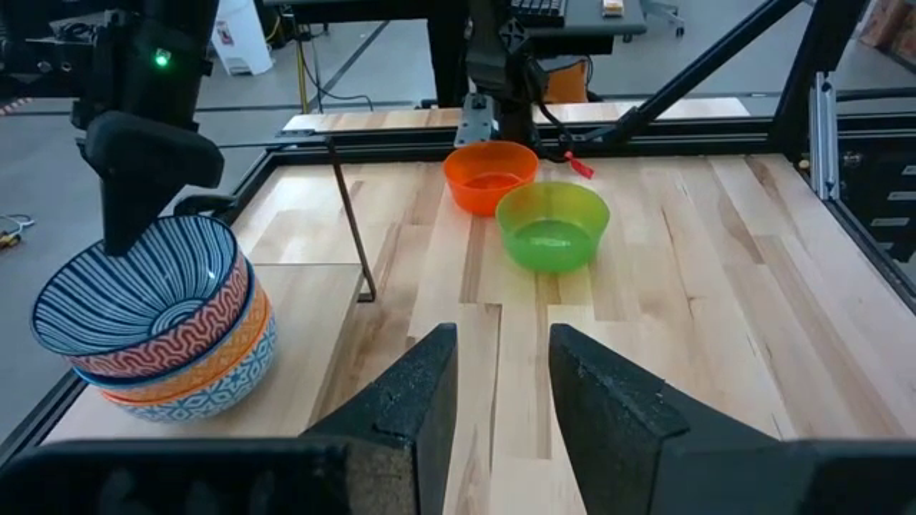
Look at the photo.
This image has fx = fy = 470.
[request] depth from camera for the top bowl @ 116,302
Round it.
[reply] Around 13in.
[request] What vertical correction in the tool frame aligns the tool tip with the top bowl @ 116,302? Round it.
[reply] Down 3in.
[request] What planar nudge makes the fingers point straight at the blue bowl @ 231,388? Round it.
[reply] Left 7in, down 5in.
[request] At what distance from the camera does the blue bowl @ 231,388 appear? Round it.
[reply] Around 12in.
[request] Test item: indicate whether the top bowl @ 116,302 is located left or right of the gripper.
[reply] Left.
